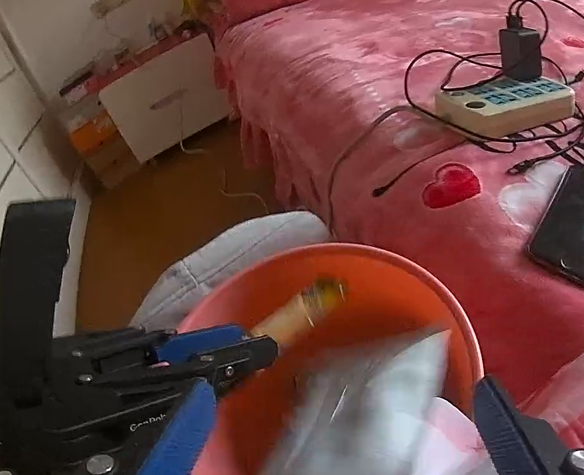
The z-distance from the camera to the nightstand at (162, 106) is 152.7 cm.
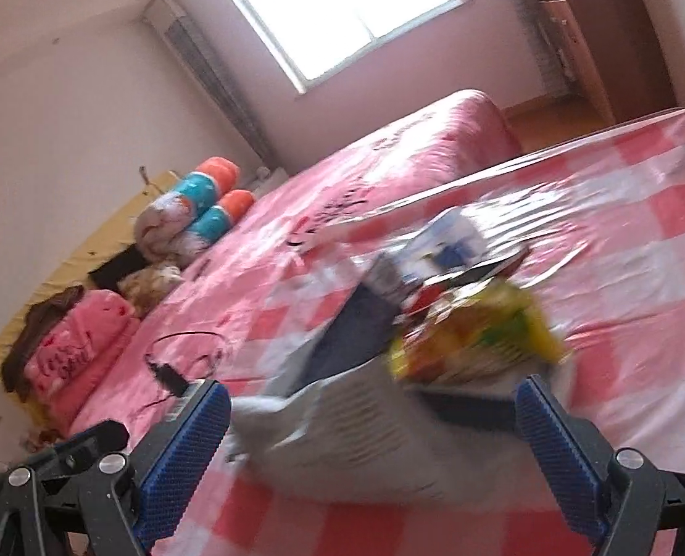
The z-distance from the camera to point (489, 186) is 38.0 cm.
